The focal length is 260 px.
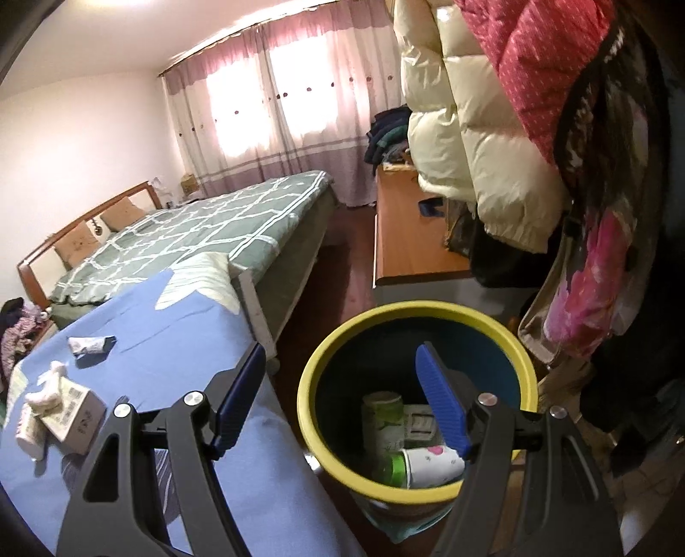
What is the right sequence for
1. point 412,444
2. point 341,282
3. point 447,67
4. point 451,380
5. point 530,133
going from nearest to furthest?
point 451,380, point 530,133, point 447,67, point 412,444, point 341,282

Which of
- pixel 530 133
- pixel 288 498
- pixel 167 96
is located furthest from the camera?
pixel 167 96

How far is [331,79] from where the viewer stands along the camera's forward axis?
2203 millimetres

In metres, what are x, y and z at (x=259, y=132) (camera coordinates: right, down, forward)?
(-0.931, -1.711, 2.606)

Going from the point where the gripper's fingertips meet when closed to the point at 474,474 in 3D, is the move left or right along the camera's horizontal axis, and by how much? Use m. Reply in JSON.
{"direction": "right", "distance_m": 0.031}

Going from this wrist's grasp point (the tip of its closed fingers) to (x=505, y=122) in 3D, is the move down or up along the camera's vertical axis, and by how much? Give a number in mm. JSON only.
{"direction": "up", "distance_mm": 190}

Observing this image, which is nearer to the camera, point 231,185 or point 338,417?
point 338,417

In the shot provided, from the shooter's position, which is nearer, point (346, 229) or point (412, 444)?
point (412, 444)

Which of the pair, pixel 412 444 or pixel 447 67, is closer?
pixel 447 67

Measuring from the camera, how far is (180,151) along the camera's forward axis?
2785mm

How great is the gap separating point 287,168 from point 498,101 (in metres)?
2.945

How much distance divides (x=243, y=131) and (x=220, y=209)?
1.582m

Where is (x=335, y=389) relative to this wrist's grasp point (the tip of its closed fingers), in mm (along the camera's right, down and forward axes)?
(-6, 93, 165)

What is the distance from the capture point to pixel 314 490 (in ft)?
0.429

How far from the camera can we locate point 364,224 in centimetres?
257.5

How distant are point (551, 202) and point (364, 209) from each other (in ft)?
9.027

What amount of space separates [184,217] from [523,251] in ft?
7.443

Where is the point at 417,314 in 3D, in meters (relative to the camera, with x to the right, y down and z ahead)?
(0.096, 0.042, 0.313)

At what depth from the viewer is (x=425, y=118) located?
28.8 cm

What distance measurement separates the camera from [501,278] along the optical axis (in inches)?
14.38

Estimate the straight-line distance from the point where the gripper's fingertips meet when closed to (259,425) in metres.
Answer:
0.100

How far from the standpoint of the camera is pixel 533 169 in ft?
0.588

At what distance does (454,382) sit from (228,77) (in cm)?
352.2

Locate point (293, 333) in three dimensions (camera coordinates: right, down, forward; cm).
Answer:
(-26.3, 30.1, 145.5)

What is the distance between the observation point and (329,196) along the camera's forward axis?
199.0 centimetres

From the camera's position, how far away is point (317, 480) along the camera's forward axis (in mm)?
146

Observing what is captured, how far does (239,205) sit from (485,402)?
70.43 inches
